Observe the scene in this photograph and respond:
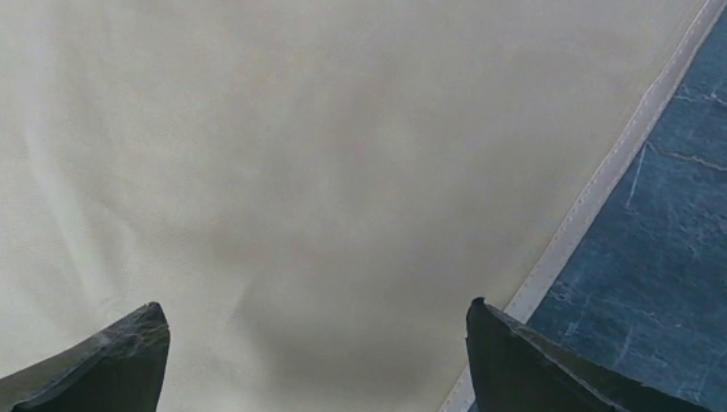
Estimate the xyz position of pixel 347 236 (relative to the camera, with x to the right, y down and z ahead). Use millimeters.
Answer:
(-5, 10, 178)

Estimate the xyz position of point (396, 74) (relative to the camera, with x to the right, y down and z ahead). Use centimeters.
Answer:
(1.0, -4.0, 17.9)

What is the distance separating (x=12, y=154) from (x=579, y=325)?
19.8 cm

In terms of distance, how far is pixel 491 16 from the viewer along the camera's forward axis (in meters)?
0.176

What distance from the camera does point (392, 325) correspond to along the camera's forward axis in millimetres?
174

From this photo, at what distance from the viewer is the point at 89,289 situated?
19.1cm

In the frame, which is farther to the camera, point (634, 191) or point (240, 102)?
point (240, 102)

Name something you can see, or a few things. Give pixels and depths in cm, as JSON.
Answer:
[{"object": "peach-tan napkin", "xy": [227, 131], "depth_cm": 18.7}]

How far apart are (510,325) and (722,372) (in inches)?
2.97

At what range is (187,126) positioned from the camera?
18.9cm

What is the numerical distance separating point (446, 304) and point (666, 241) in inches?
2.46

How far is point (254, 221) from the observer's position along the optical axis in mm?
183

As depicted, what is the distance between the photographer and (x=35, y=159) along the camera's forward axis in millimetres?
197

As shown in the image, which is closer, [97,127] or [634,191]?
[634,191]

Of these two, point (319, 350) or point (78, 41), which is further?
point (78, 41)

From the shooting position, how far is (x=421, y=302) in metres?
0.173

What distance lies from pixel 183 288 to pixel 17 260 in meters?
0.066

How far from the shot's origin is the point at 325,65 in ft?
0.601
